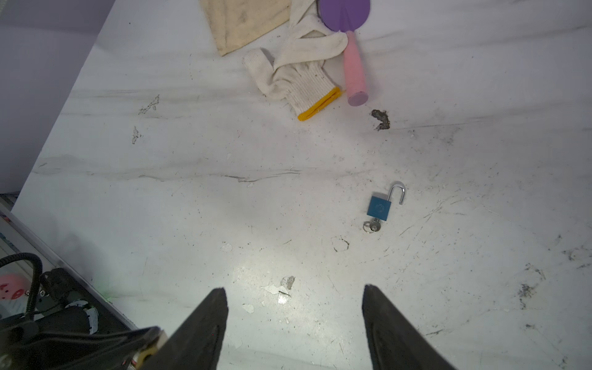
Q: Does the gripper move toward the white glove when it travels right?
A. Yes
B. No
A: A.
Q: can you tell me if the purple shovel is down or up from the blue padlock in the picture?
A. up
B. down
A: A.
Q: Right or left — which way should the gripper go to back away from the purple shovel?
A. left
B. right
A: A.
Q: which direction should the gripper slide sideways so it gets farther from the blue padlock?
A. left
B. right
A: A.
Q: Starting from the purple shovel, which way in the image do you go to reach the white glove: up or down?
A. down
B. up
A: A.
